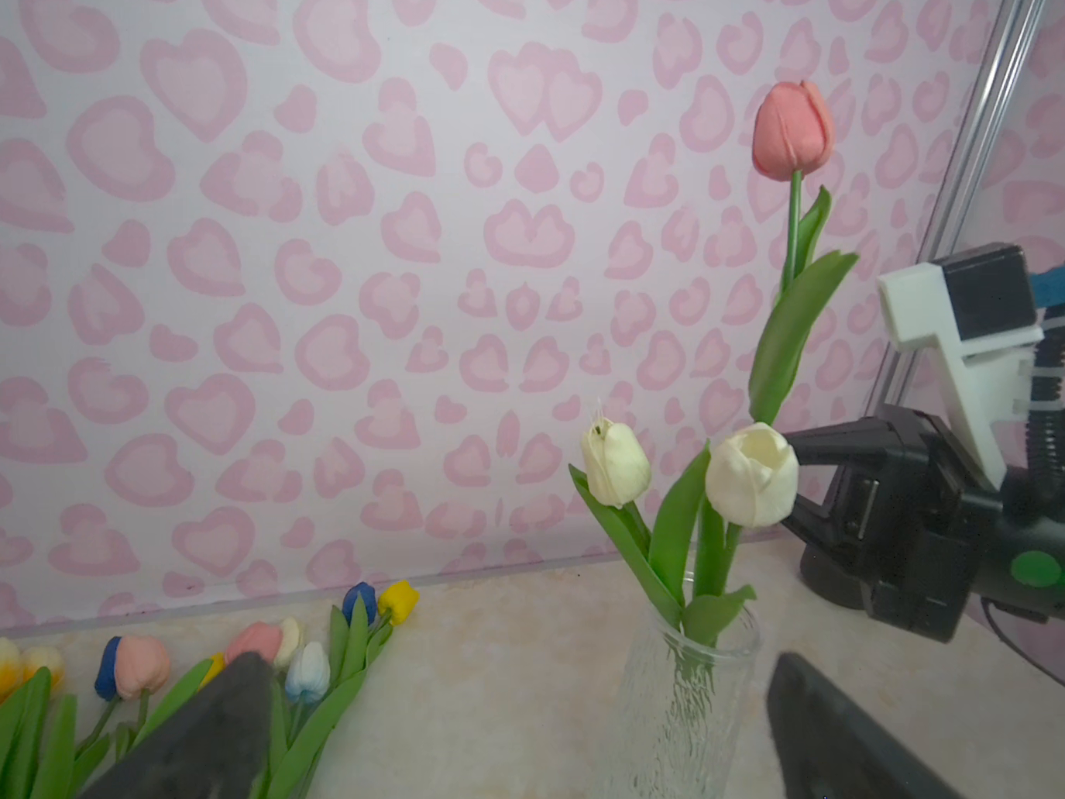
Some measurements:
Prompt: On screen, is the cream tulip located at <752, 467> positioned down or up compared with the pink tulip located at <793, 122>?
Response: Down

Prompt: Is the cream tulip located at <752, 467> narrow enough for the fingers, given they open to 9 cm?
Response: Yes

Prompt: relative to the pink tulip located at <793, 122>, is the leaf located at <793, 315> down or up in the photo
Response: Down

